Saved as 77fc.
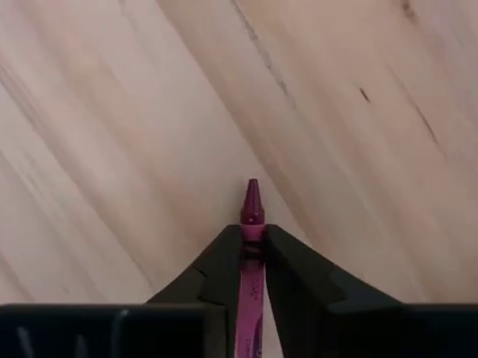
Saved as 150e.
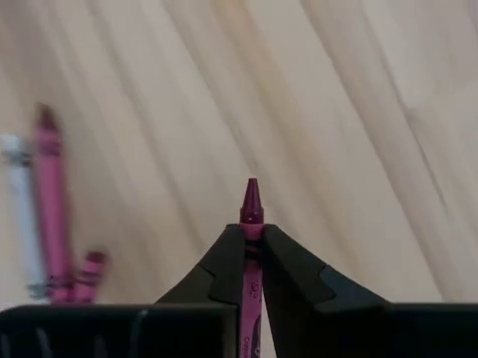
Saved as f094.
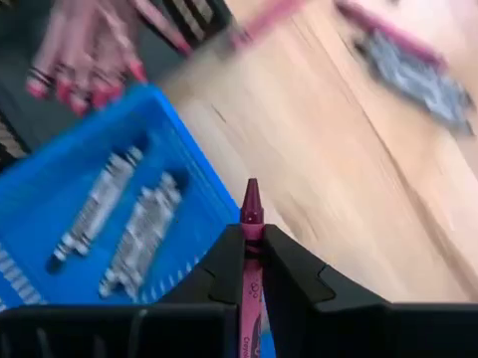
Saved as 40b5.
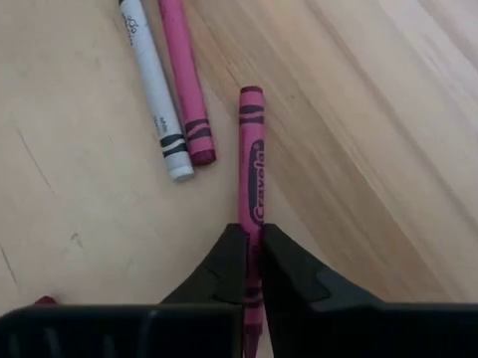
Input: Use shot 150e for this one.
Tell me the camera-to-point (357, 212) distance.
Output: Its depth is about 0.156 m.
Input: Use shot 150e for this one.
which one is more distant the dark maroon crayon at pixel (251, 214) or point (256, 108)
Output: I think point (256, 108).
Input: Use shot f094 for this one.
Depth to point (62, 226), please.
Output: Estimated at 0.205 m.
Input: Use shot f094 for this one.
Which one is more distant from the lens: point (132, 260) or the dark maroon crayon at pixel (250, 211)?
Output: Looks like point (132, 260).
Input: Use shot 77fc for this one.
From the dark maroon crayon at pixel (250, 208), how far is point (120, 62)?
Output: Approximately 0.063 m.
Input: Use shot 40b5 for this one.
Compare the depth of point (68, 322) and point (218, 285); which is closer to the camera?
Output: I'd say point (68, 322).
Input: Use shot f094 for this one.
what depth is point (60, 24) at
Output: 0.192 m from the camera.
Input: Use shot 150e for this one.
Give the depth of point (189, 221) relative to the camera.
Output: Roughly 0.153 m from the viewpoint.
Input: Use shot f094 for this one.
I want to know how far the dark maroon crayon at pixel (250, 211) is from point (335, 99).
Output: About 0.156 m apart.
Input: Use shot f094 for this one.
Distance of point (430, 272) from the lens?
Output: I'd say 0.250 m.
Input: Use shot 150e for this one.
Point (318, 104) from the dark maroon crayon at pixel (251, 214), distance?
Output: About 0.077 m apart.
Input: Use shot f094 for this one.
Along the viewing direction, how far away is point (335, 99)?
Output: Estimated at 0.229 m.
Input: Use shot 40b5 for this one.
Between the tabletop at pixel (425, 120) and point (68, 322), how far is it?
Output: Somewhere around 0.118 m.
